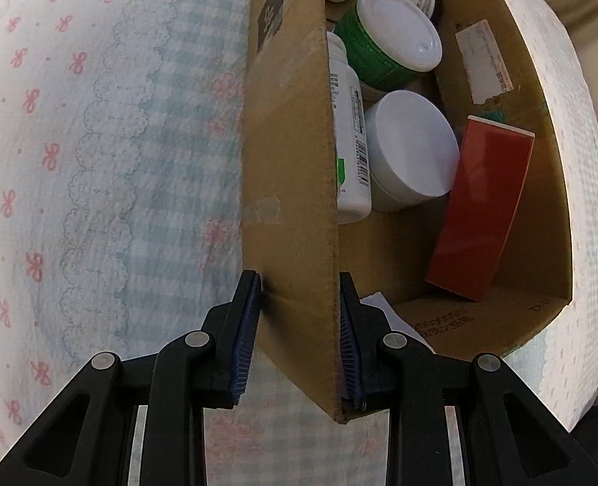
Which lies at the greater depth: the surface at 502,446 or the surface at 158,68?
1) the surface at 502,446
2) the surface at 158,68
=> 2
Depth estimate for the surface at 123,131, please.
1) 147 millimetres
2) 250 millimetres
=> 1
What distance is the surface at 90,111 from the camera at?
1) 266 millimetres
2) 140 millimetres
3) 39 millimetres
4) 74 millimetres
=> 2
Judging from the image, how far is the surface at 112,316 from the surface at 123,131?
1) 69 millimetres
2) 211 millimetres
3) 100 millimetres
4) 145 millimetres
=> 3
